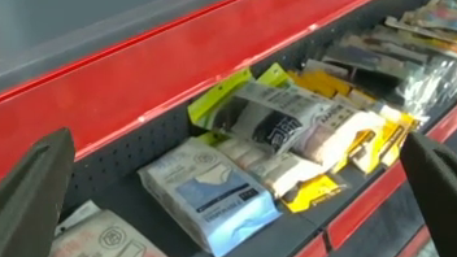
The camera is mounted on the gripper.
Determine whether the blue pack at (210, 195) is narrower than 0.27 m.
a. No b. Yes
b. Yes
